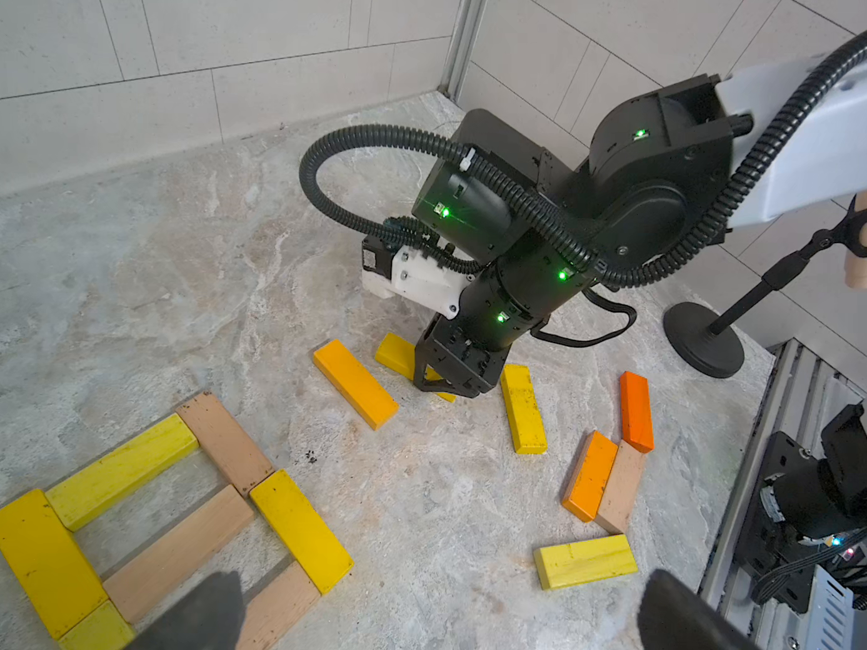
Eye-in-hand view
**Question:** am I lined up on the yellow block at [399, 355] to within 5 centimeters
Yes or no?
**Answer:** No.

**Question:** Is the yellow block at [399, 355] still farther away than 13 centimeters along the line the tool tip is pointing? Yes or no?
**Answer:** Yes.

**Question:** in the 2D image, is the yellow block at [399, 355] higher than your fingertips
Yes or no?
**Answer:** Yes.

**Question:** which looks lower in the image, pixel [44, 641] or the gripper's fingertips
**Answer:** Pixel [44, 641].

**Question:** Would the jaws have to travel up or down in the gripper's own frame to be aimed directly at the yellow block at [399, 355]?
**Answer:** Down.

